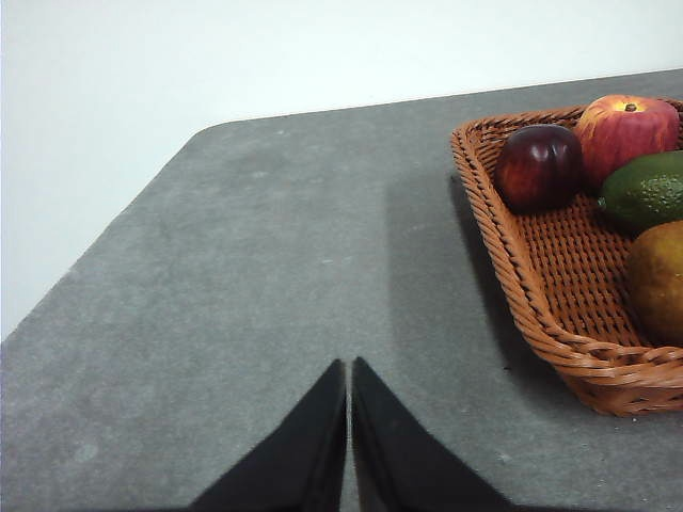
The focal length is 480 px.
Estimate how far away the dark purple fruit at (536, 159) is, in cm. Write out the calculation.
Physical size ≈ 6.3 cm
Edge pixels: (531, 125), (544, 210)
Size in the image = sqrt((544 - 531)^2 + (210 - 125)^2) = 86 px
Distance = focal length * physical size / size in the image = 480 * 6.3 / 86 = 35.2 cm
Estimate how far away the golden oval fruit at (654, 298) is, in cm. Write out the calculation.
Physical size ≈ 5.7 cm
Edge pixels: (654, 227), (654, 338)
Size in the image = 338 - 227 = 111 px
Distance = focal length * physical size / size in the image = 480 * 5.7 / 111 = 24.6 cm
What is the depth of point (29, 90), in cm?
70.5
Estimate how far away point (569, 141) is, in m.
0.34
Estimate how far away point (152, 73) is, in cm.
68.9
